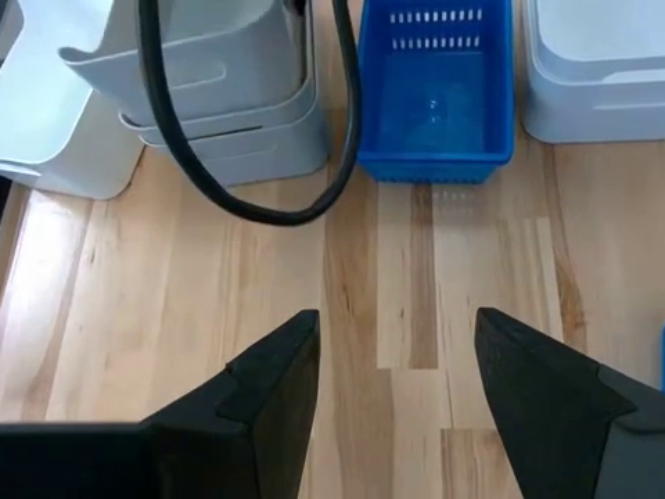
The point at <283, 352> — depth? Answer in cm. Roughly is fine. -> 8 cm
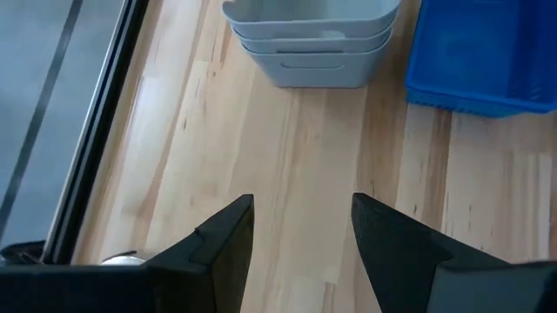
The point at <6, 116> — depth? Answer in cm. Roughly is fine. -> 172 cm
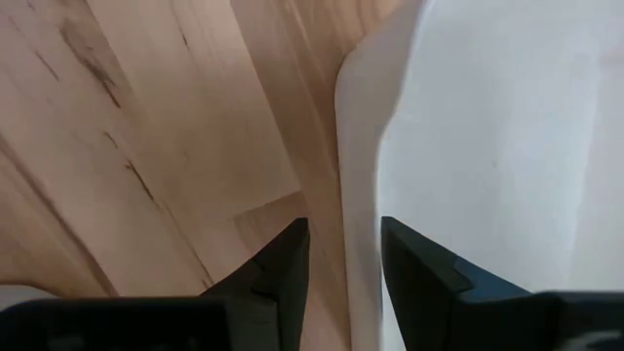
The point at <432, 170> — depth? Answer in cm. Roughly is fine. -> 14 cm
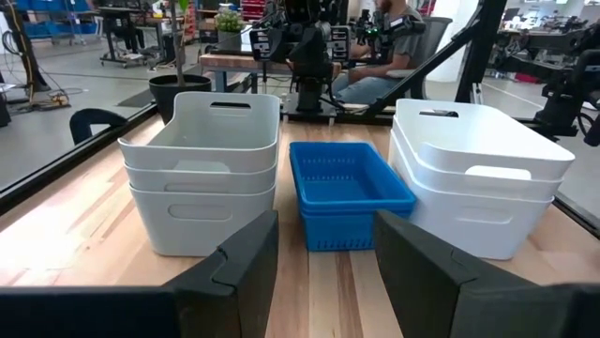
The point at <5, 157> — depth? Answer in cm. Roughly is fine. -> 225 cm
